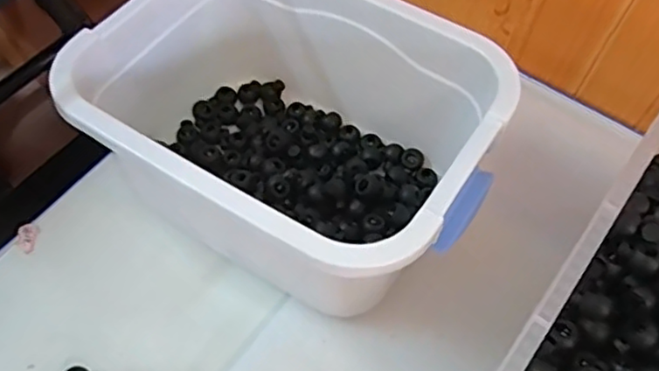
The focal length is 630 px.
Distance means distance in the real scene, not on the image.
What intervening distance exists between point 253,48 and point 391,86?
0.12 metres

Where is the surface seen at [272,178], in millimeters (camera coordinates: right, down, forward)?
(-41, -5, 450)

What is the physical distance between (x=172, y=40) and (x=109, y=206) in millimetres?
130

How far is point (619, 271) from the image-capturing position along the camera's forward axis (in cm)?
32.0

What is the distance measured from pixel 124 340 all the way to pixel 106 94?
0.17 meters

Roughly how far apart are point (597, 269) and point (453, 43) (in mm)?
173

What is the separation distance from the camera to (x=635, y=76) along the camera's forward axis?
514 millimetres

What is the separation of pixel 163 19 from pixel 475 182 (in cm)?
24.0

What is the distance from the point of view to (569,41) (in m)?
0.53

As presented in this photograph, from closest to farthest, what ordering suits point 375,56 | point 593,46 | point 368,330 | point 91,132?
point 91,132 < point 368,330 < point 375,56 < point 593,46

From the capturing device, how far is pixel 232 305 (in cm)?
42.9

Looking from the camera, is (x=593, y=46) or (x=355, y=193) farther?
(x=593, y=46)

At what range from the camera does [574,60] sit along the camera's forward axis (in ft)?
1.76

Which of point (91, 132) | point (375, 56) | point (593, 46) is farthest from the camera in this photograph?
point (593, 46)

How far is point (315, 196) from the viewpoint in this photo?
0.44 m

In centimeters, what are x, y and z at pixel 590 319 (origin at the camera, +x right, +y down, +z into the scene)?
(13.2, 6.8, 31.7)

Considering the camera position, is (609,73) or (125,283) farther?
(609,73)

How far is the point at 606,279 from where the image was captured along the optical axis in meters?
0.33

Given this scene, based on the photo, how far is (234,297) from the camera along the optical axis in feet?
1.42

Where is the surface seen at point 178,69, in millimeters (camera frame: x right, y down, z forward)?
(-114, -86, 477)

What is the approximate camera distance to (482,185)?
1.267ft

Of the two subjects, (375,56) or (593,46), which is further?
(593,46)

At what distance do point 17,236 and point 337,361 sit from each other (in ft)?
0.81
